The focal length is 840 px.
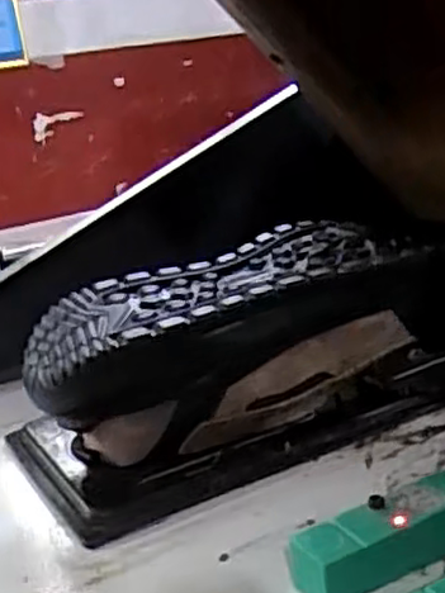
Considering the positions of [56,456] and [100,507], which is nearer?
[100,507]

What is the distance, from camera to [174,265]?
1.647 ft

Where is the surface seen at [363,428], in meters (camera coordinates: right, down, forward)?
(0.079, 0.075, 0.468)

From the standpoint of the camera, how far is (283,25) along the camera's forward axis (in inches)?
28.04

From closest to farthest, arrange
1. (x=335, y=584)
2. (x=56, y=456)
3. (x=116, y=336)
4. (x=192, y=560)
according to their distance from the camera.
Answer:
(x=335, y=584), (x=192, y=560), (x=116, y=336), (x=56, y=456)

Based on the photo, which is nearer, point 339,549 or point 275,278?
point 339,549

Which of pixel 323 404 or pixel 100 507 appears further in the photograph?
pixel 323 404

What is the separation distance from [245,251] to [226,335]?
9.4cm

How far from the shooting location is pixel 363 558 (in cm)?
32.6

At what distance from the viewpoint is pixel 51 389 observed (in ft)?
1.375

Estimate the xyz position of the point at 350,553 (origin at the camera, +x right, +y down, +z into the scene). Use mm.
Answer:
(51, 102, 326)

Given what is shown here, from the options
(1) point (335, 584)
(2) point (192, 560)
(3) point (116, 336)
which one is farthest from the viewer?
(3) point (116, 336)

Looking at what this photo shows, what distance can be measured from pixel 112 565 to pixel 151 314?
0.128 meters

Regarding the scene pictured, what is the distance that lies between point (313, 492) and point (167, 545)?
8.3cm

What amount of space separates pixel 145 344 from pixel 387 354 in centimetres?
15.6

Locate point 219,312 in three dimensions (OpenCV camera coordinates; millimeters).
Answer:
(-1, 8, 431)

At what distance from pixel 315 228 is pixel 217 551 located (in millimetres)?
244

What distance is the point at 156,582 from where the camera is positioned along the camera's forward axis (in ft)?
1.190

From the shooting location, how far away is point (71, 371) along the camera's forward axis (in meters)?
0.414

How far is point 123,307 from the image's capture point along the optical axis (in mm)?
450

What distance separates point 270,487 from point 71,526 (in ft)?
0.336

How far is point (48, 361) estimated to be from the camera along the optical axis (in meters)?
0.434

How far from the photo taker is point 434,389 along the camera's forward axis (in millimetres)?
484
